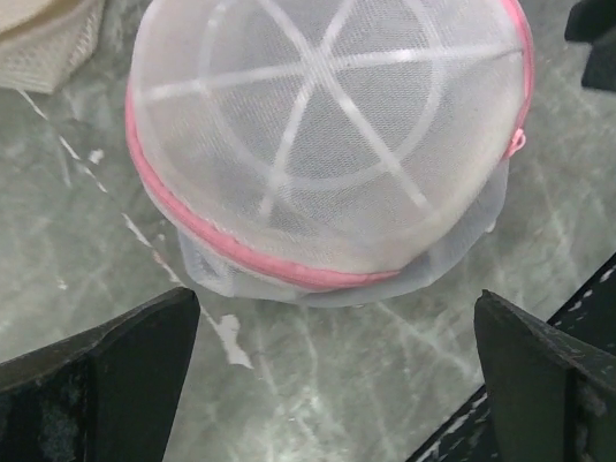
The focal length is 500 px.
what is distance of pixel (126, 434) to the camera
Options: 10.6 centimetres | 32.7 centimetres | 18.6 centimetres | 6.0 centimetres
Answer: 10.6 centimetres
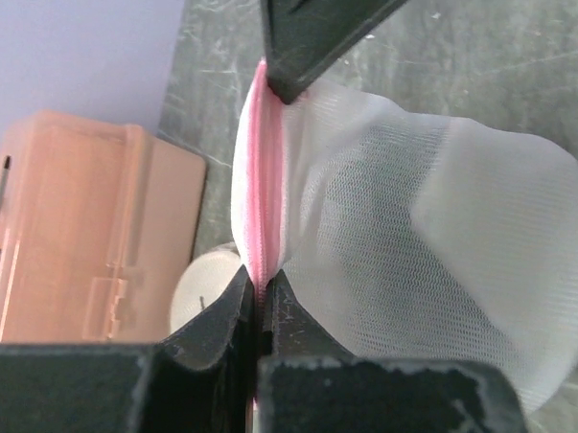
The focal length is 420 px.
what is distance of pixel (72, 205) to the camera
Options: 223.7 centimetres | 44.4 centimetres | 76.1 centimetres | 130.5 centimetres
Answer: 44.4 centimetres
